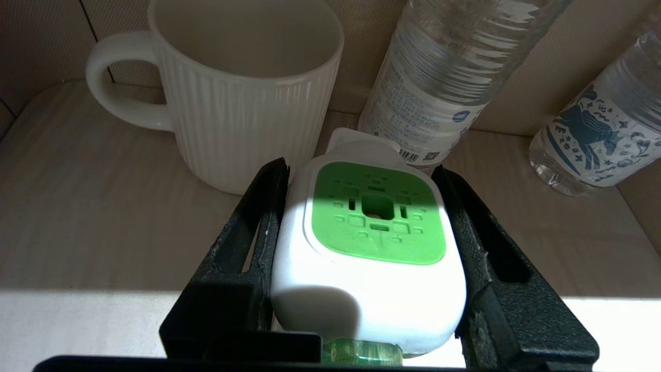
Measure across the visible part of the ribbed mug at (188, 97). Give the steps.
Actual size ~ 13.2 cm
Endpoints: (94, 97), (330, 97)
Apparent size = 330 - 94 = 236 px
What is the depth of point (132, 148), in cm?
22.0
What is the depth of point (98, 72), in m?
0.174
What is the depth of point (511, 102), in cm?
28.4
